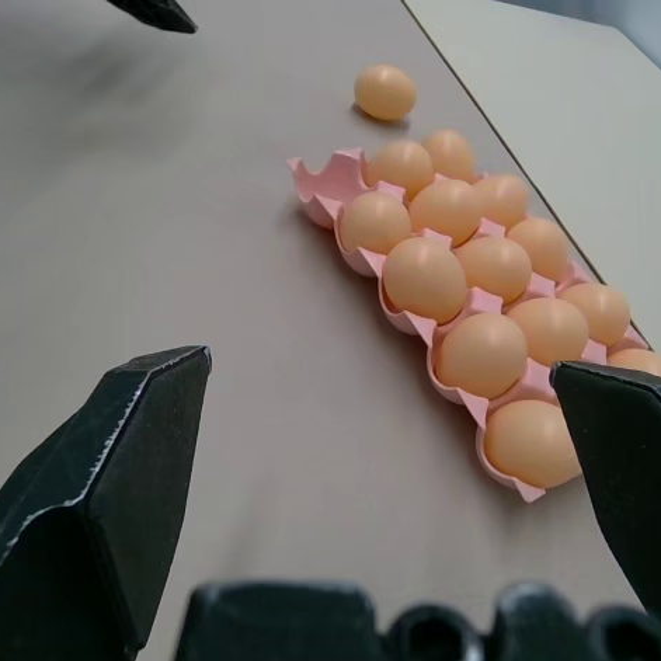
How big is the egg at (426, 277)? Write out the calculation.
Real span ≈ 4.3 cm
Edge pixels: (385, 264), (466, 291)
Apparent span = √((466 − 385)² + (291 − 264)²) = 85 px
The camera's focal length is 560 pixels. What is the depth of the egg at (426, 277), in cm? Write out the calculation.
Distance from the camera = focal length × real span ÷ apparent span = 560 × 4.3 ÷ 85 = 28.3 cm
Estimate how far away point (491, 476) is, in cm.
26.3
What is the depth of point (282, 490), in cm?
22.6
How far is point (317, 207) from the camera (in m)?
0.316
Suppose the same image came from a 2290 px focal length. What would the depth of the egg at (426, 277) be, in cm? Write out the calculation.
Distance from the camera = focal length × real span ÷ apparent span = 2290 × 4.3 ÷ 85 = 115.8 cm
